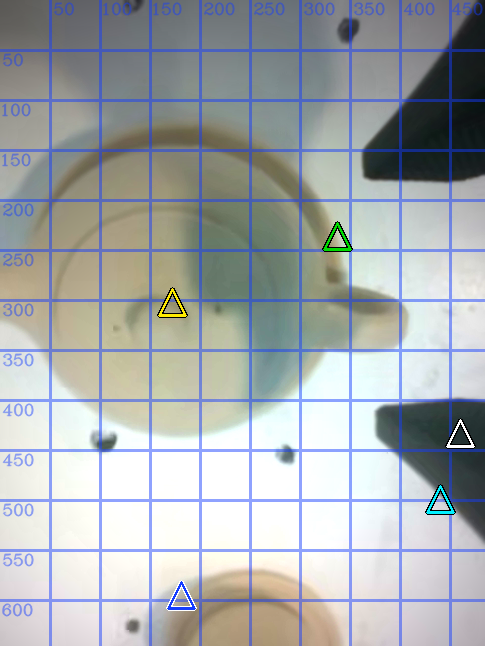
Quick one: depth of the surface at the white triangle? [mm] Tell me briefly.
Approximately 95 millimetres.
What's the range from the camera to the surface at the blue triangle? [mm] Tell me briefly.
About 255 millimetres from the camera.
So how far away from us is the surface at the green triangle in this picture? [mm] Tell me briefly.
About 221 millimetres.
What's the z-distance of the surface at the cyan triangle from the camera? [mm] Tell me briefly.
The surface at the cyan triangle sits about 243 millimetres away.
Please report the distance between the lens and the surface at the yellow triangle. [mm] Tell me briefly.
It's 157 millimetres away.
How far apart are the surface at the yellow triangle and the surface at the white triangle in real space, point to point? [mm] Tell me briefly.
Around 84 millimetres, point to point.
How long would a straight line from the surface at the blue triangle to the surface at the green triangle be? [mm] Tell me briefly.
Approximately 158 millimetres.
